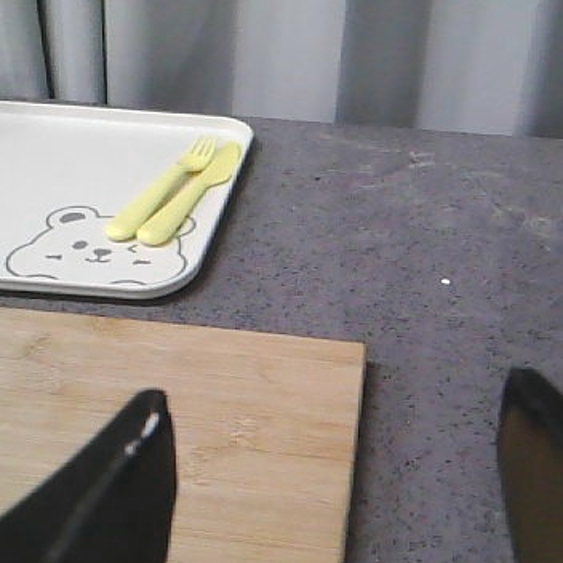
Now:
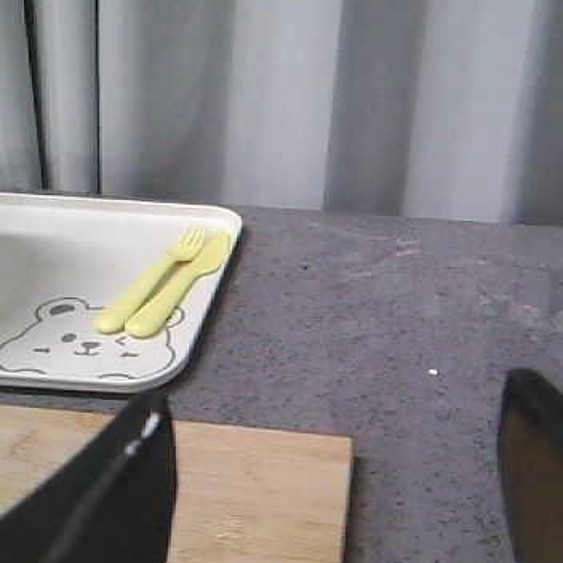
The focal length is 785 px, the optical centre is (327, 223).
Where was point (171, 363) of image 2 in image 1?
[183, 271]
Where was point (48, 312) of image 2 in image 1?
[59, 220]
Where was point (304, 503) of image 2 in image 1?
[317, 404]
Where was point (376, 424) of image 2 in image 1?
[389, 331]
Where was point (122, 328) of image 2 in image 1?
[133, 236]
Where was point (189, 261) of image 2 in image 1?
[199, 171]
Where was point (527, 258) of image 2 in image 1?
[542, 170]
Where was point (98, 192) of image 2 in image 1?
[105, 101]
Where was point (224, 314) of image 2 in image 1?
[235, 224]
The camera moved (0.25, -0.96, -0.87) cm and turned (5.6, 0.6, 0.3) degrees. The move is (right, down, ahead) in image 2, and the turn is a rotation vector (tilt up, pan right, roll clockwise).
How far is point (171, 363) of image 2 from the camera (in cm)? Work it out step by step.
In image 1: (183, 271)
Lens distortion: small
With the camera's turn undone = (183, 271) rotated by (-5.6, -0.6, -0.3) degrees = (173, 350)
Shift in y = 350 − 363 = -13 px
Pixels from centre = 350 − 223 = 127 px
Depth = (focal length × move down − pixels from centre × move ahead) / shift = (785 × (-0.96) − 127 × (-0.87)) / (-13) = (-753.6 − (-110.49)) / (-13) = -643.11 / (-13) = 49.5 cm
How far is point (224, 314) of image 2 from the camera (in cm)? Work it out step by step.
In image 1: (235, 224)
Lens distortion: small
With the camera's turn undone = (235, 224) rotated by (-5.6, -0.6, -0.3) degrees = (226, 302)
Shift in y = 302 − 314 = -12 px
Pixels from centre = 302 − 223 = 79 px
Depth = (focal length × move down − pixels from centre × move ahead) / shift = (785 × (-0.96) − 79 × (-0.87)) / (-12) = (-753.6 − (-68.73)) / (-12) = -684.87 / (-12) = 57.1 cm
